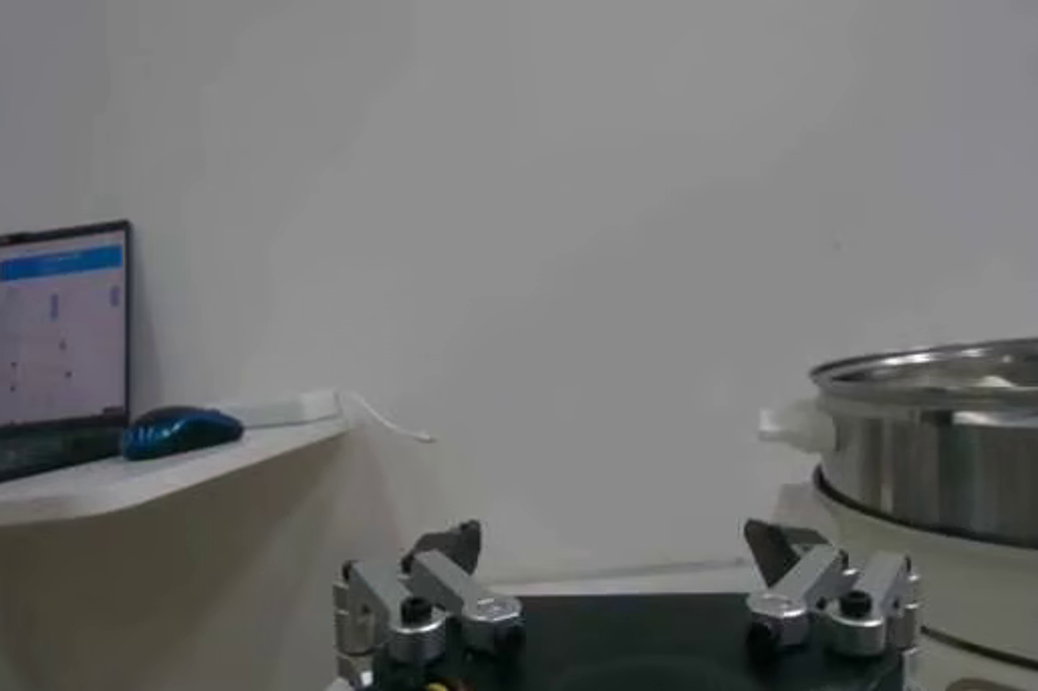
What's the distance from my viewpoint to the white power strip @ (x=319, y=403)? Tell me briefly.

Estimated at 64.4 cm.

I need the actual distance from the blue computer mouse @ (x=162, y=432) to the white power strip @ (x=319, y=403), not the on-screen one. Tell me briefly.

I get 16.7 cm.

